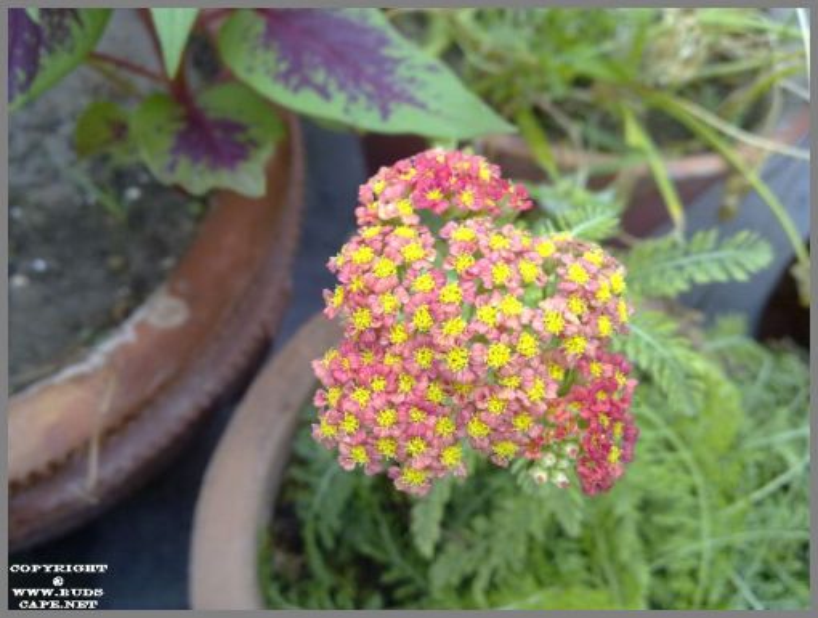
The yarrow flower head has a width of 73 mm.
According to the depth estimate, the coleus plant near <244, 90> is 455 mm from the camera.
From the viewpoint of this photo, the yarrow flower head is 311 mm away.
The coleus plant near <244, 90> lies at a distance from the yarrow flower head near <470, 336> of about 176 mm.
